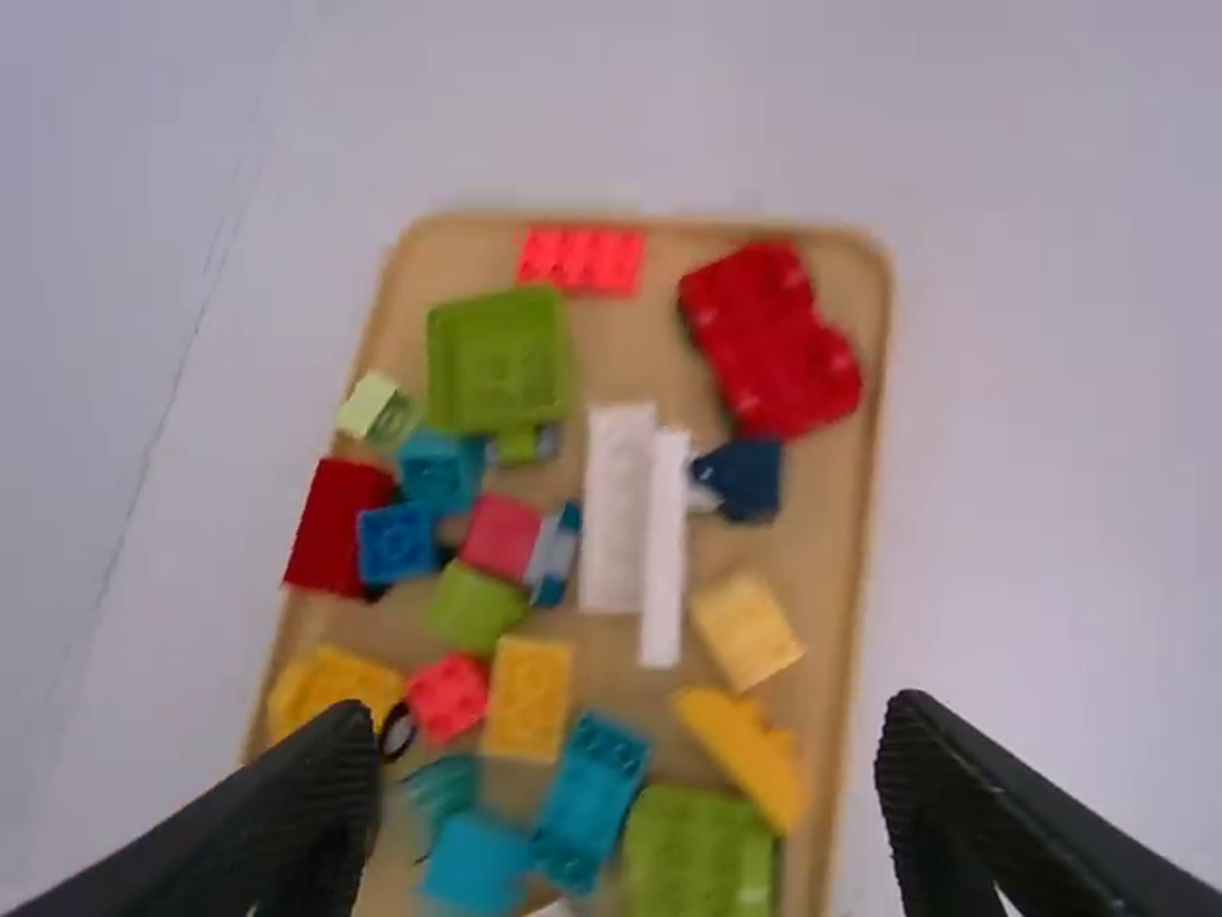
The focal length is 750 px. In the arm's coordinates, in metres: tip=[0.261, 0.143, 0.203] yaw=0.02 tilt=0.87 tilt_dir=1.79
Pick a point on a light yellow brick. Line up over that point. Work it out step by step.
Light yellow brick: pixel (745, 633)
Going straight down, the gripper lands at: (759, 761)
Error right in the picture ≈ -0.002 m
Error up in the picture ≈ 0.050 m
Picture right, in the arm's axes = (cos(yaw), sin(yaw)) = (cos(0.02), sin(0.02)) = (1.000, 0.020)
Picture up, in the arm's axes = (-sin(yaw), cos(yaw)) = (-0.020, 1.000)
Move = error right × picture right + error up × picture up = -0.002 × (1.000, 0.020) + 0.050 × (-0.020, 1.000) = (-0.003, 0.050) m
Goal = tip + move = (0.261, 0.143) + (-0.003, 0.050) = (0.258, 0.193) m
Length of the move = √((-0.003)² + 0.050²) = 0.050 m
Lined up before moving (within 0.02 m)? 0.050 ≥ 0.02, so no
